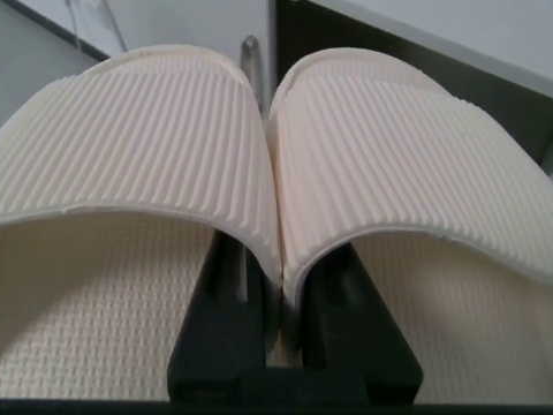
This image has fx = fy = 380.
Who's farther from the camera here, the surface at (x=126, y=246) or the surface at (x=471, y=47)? The surface at (x=471, y=47)
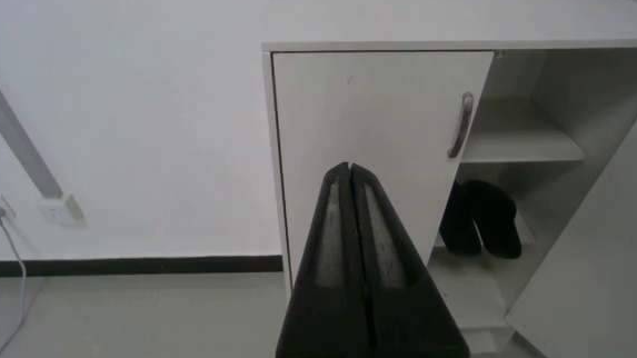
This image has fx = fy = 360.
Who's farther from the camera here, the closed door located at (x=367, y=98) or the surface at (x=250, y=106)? The surface at (x=250, y=106)
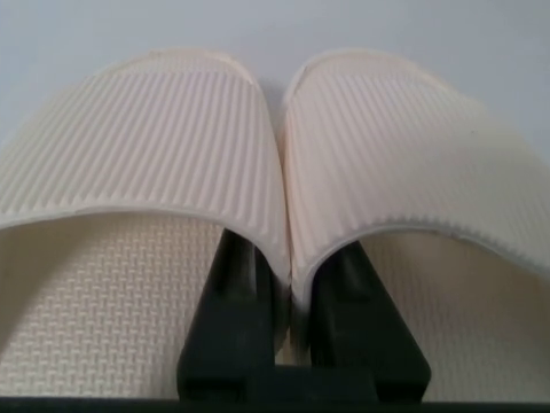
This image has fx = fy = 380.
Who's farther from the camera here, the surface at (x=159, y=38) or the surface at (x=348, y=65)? The surface at (x=159, y=38)
